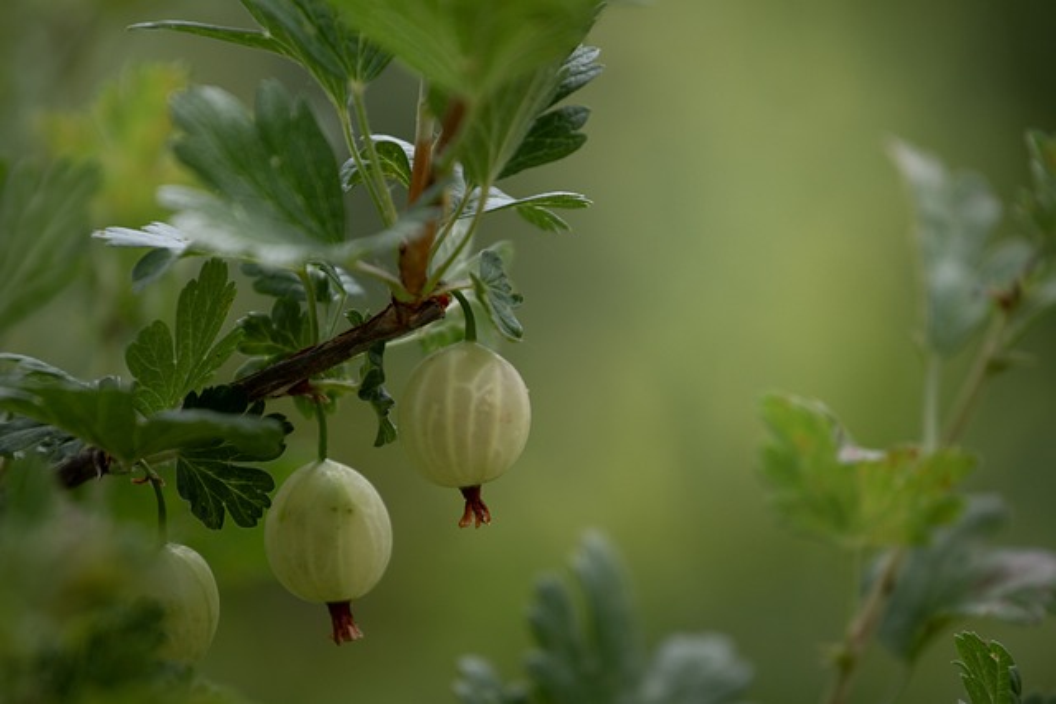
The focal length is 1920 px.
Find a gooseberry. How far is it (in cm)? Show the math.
Position in the image: (466, 421)
Edges: (462, 342), (467, 525)
Size in the image = sqrt((467 - 462)^2 + (525 - 342)^2) = 183 px
Actual size ≈ 2.3 cm
Distance = focal length * actual size / size in the image = 1920 * 2.3 / 183 = 24.1 cm
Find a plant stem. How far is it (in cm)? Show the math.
Position in the image: (291, 370)
Edges: (60, 478), (443, 300)
Size in the image = sqrt((443 - 60)^2 + (478 - 300)^2) = 422 px
Actual size ≈ 5.2 cm
Distance = focal length * actual size / size in the image = 1920 * 5.2 / 422 = 23.7 cm
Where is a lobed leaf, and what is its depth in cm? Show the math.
Position in the image: (949, 244)
Edges: (938, 160), (962, 345)
Size in the image = sqrt((962 - 938)^2 + (345 - 160)^2) = 187 px
Actual size ≈ 3.7 cm
Distance = focal length * actual size / size in the image = 1920 * 3.7 / 187 = 38.0 cm
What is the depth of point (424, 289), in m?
0.24
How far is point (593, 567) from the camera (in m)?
0.21
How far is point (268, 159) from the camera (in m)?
0.22
